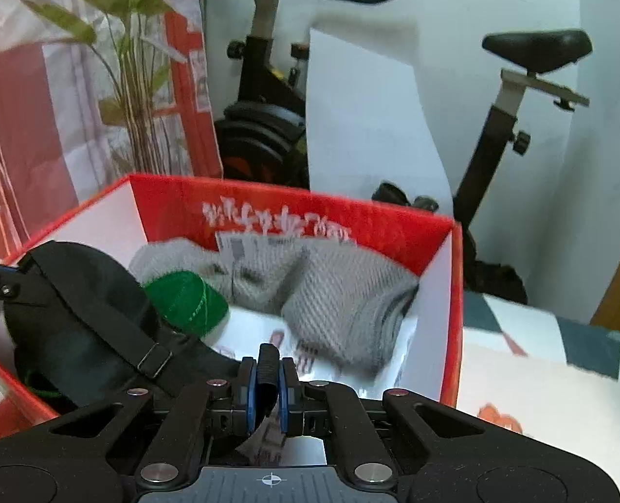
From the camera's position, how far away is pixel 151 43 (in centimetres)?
58.7

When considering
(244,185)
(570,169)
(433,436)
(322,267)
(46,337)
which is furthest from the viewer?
(570,169)

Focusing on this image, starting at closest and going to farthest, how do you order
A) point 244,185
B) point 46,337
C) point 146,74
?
1. point 46,337
2. point 244,185
3. point 146,74

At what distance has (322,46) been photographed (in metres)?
0.791

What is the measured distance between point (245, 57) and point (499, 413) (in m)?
0.893

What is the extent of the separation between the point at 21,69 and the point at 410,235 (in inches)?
22.76

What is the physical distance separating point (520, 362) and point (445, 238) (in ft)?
0.538

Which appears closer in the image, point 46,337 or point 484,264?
point 46,337

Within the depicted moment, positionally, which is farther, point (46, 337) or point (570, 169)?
point (570, 169)

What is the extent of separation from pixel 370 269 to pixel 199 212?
0.551 ft

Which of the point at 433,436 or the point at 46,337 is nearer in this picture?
the point at 433,436

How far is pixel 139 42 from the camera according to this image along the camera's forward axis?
56.1cm

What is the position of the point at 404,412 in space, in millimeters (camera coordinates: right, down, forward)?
(23, 36, 76)

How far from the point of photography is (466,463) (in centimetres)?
5.4

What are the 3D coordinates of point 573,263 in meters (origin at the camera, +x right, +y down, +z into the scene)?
(0.659, 0.014, 0.727)

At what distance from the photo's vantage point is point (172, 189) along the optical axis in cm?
32.1

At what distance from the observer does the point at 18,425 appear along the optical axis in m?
0.206

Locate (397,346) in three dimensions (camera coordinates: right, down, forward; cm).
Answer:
(5.7, 5.9, 22.0)

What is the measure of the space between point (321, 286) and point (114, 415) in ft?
0.559

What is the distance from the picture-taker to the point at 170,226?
0.344 m

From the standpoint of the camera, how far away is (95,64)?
1.624 feet

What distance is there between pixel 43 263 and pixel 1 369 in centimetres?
6.1

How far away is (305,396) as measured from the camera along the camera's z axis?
9.5 cm
